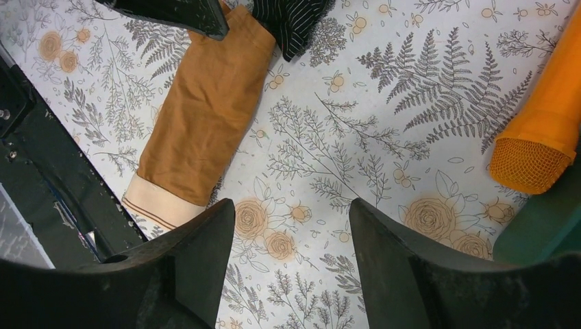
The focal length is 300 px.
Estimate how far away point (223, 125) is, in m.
0.293
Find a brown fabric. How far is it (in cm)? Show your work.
Pixel: (206, 112)
Endpoints: (171, 86), (251, 118)
Size in the image = √((251 − 171)² + (118 − 86)²) = 86 px
Physical size ≈ 9.0 cm
Depth = focal length × physical size ÷ size in the image = 300 × 9.0 ÷ 86 = 31.4 cm
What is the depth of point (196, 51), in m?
0.295
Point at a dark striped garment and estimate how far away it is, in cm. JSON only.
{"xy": [289, 16], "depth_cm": 27.9}
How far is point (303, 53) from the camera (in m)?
0.299
